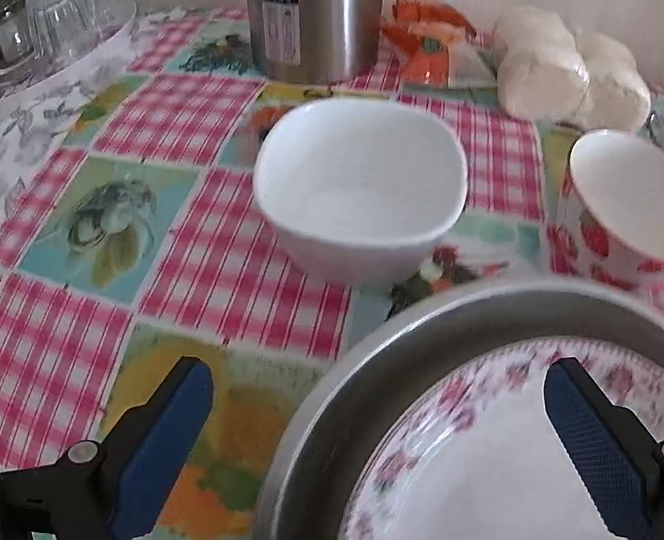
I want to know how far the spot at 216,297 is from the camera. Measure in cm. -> ~25.0 cm
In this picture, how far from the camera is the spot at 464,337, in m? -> ~0.169 m
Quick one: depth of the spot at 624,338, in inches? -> ~6.7 in
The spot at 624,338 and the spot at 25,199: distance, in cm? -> ~43.0 cm
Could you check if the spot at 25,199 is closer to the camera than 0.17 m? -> no
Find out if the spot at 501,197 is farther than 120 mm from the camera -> yes
